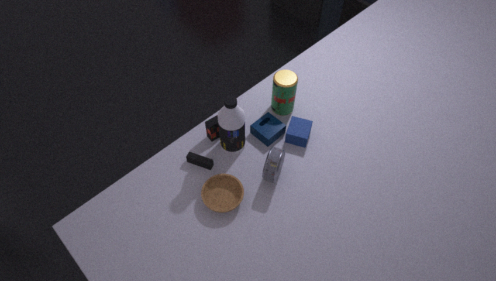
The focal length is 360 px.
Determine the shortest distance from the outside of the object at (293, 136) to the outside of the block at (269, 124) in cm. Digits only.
0.7
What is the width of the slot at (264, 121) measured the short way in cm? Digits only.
1.3
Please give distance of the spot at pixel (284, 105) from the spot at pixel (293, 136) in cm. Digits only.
10.1
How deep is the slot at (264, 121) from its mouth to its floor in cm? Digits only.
1.5
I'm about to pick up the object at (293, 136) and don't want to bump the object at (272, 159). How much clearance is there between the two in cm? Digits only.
6.3
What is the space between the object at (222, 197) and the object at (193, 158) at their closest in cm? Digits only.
3.2
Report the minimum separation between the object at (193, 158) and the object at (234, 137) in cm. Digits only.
4.7
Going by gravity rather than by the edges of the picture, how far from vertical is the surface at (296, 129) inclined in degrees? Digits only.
90
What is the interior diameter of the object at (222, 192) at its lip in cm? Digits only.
9.3
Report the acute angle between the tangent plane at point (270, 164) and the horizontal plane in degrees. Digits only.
33
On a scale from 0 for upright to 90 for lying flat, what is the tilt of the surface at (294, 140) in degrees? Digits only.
0
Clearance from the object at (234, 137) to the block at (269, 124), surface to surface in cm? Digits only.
2.9
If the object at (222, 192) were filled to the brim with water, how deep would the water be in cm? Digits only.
2.3
